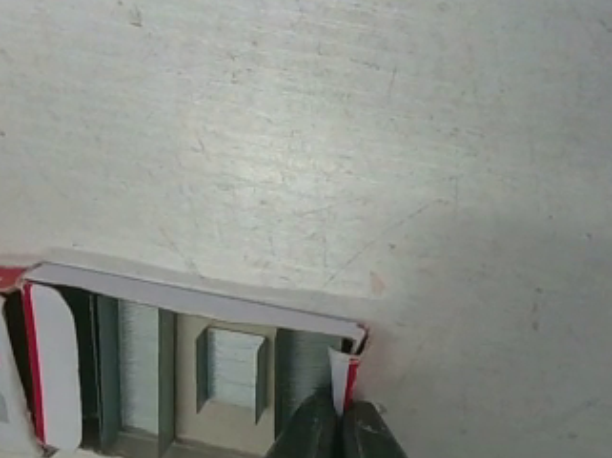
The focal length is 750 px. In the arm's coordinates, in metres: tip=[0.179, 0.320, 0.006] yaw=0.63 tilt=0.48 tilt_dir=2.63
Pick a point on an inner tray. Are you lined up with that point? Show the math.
Inner tray: pixel (195, 386)
Going straight down, the gripper lands at: (340, 409)
Offset right in the picture ≈ -0.028 m
Offset up in the picture ≈ 0.004 m
Picture right, in the arm's axes = (cos(yaw), sin(yaw)) = (cos(0.63), sin(0.63)) = (0.808, 0.589)
Picture up, in the arm's axes = (-sin(yaw), cos(yaw)) = (-0.589, 0.808)
Move = offset right × picture right + offset up × picture up = -0.028 × (0.808, 0.589) + 0.004 × (-0.589, 0.808) = (-0.025, -0.013) m
Target = tip + move = (0.179, 0.320) + (-0.025, -0.013) = (0.154, 0.307) m
Length of the move = √((-0.025)² + (-0.013)²) = 0.028 m
Lined up (within 0.02 m)? 0.028 ≥ 0.02, so no
